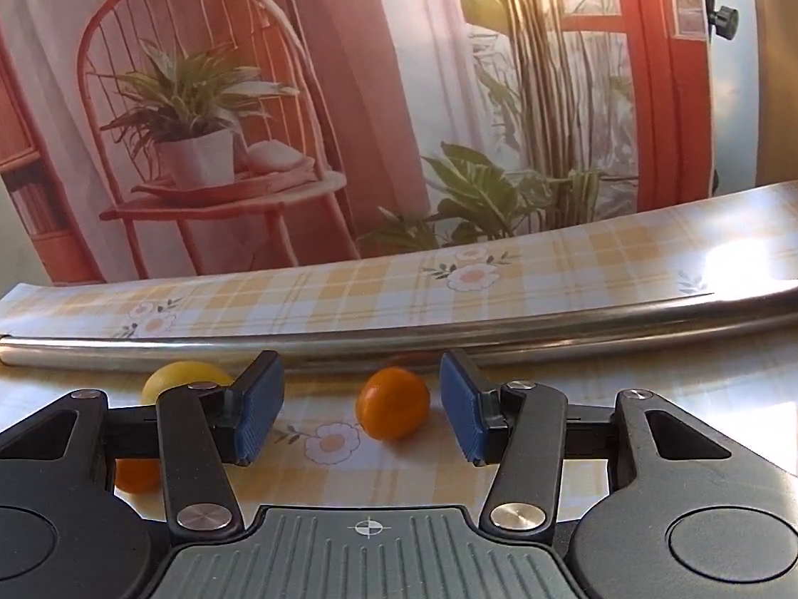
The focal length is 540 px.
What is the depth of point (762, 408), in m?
0.205
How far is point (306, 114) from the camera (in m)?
0.715
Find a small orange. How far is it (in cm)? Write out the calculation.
Location: (392, 405)
Opposite edges: (367, 380), (416, 429)
Size in pixels = sqrt((416 - 367)^2 + (429 - 380)^2) = 69 px
True size ≈ 3.6 cm
Distance = focal length * true size / size in pixels = 540 * 3.6 / 69 = 28.2 cm
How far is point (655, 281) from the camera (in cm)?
32.1
